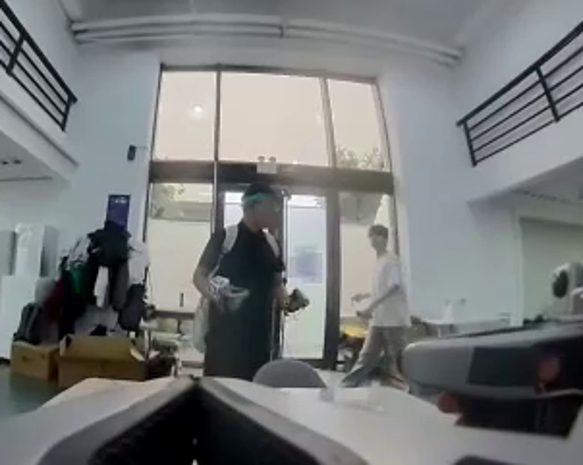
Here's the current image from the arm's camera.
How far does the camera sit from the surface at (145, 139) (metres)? 3.54
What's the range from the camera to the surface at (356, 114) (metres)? 4.84
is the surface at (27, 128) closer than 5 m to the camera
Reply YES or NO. YES
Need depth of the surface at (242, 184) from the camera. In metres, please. 3.99
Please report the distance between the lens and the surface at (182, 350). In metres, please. 3.31
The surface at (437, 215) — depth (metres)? 4.44
